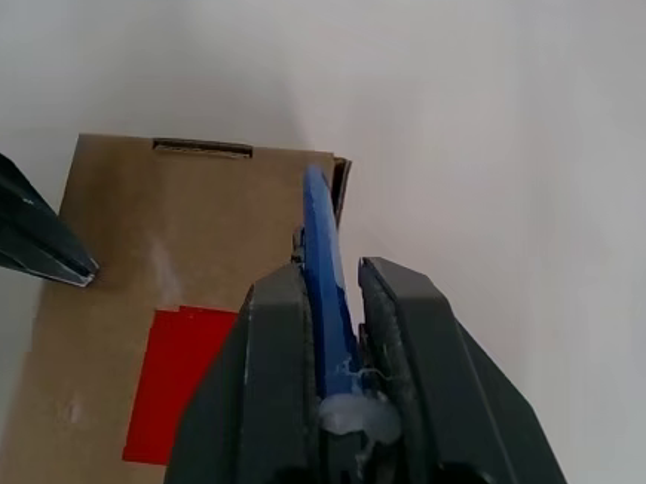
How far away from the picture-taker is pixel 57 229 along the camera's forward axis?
0.163 meters

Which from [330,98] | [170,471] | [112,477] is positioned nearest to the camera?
[170,471]

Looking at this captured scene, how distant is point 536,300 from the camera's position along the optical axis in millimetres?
221

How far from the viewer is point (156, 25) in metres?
0.266

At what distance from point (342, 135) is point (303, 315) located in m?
0.180

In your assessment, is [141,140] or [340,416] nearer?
[340,416]

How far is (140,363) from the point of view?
0.498ft

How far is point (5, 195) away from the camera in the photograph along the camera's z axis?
16.6 cm

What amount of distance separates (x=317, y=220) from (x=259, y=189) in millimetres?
63

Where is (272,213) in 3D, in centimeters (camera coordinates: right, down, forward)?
(-1.4, -0.8, 16.1)

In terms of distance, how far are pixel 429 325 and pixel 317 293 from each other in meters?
0.019

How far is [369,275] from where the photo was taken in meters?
0.088

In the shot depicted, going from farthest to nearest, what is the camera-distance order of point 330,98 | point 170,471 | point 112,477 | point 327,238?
point 330,98 → point 112,477 → point 327,238 → point 170,471

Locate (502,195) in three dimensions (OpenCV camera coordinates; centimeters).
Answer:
(7.1, -1.9, 23.3)

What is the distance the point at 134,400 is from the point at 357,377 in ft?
0.322

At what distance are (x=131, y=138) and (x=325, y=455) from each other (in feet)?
0.467

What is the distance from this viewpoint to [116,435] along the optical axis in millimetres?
146

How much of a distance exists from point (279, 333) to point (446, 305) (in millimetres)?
22

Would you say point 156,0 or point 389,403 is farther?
point 156,0

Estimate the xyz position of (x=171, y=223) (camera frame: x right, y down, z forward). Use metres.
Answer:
(-0.043, -0.005, 0.165)

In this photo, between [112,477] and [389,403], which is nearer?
[389,403]

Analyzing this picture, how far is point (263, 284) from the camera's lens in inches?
3.31

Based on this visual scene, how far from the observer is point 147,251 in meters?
0.163
